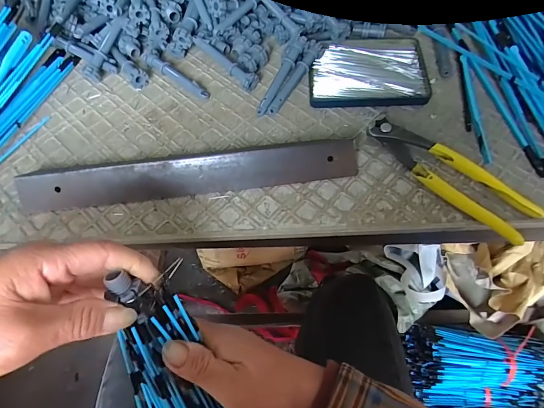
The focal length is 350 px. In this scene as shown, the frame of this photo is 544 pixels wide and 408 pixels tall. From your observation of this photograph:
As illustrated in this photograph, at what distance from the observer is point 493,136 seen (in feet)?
1.146

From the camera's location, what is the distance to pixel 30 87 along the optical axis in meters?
0.384

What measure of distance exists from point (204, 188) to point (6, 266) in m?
0.172

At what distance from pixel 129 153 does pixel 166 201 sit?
75mm

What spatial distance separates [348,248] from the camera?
3.014 ft

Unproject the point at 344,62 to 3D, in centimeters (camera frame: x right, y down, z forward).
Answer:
(8.3, -16.3, 40.0)

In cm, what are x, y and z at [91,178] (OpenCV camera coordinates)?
(-16.9, -2.4, 32.5)

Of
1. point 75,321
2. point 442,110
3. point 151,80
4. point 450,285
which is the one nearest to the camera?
point 75,321

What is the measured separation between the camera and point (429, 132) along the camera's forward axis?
0.353 m

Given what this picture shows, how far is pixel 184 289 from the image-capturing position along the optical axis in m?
1.065

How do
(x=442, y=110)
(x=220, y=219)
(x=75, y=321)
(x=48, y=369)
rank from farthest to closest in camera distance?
(x=48, y=369) → (x=442, y=110) → (x=220, y=219) → (x=75, y=321)

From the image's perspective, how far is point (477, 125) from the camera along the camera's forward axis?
1.141 feet

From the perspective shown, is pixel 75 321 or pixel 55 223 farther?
pixel 55 223

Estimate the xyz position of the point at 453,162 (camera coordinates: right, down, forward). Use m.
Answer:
(0.171, -0.039, 0.326)

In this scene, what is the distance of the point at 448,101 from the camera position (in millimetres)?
372

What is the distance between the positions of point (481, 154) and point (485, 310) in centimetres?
60.2

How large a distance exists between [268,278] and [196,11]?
0.776 m

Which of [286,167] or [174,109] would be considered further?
[174,109]

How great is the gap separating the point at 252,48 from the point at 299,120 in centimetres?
10.4

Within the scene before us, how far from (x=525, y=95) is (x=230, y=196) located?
322mm

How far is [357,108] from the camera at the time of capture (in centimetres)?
37.4

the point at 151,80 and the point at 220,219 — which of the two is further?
the point at 151,80

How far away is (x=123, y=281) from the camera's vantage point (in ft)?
0.730
